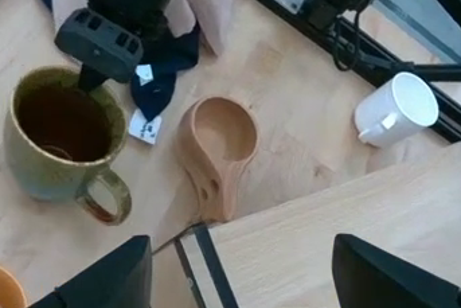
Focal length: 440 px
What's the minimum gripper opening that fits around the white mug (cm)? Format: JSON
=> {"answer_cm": 8.1}
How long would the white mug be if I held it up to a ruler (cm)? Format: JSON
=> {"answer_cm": 11.6}
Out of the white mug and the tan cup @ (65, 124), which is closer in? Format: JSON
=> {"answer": "tan cup"}
